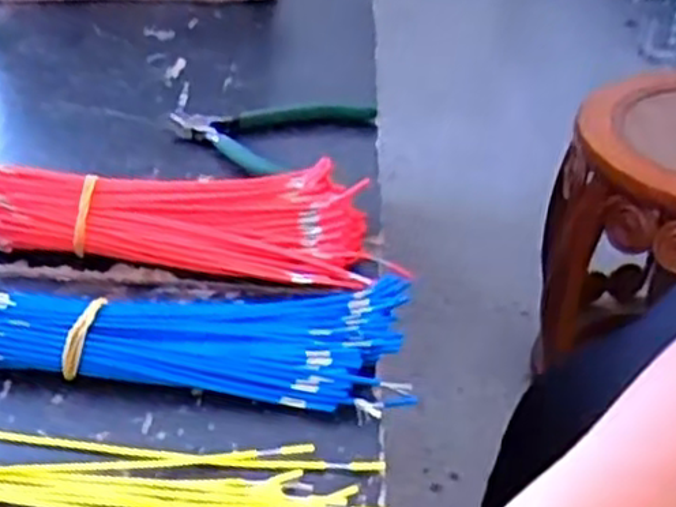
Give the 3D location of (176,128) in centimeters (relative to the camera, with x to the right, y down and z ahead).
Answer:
(-11.9, -9.2, 65.1)

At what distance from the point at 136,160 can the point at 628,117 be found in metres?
0.65

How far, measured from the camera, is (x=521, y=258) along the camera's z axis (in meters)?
1.38

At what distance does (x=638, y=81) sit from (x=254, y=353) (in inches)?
31.39

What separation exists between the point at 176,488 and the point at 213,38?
1.656 feet

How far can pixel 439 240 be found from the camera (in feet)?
4.69

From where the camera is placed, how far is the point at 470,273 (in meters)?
1.37

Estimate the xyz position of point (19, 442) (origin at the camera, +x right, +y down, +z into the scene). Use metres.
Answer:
(-0.152, 0.091, 0.417)

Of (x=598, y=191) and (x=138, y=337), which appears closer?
(x=138, y=337)

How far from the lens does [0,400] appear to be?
0.44m

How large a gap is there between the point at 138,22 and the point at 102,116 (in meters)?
0.18

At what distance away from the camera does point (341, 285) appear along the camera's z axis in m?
0.51

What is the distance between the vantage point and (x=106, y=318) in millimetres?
458

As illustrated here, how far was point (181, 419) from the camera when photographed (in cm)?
43.4

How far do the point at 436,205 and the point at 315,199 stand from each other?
3.575ft

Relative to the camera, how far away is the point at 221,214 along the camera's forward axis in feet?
1.72

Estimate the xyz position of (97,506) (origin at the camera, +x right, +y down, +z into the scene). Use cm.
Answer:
(-10.5, 11.0, 38.6)

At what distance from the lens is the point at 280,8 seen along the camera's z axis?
87.1 cm

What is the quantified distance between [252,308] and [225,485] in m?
0.12

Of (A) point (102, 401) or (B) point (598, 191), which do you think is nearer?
(A) point (102, 401)
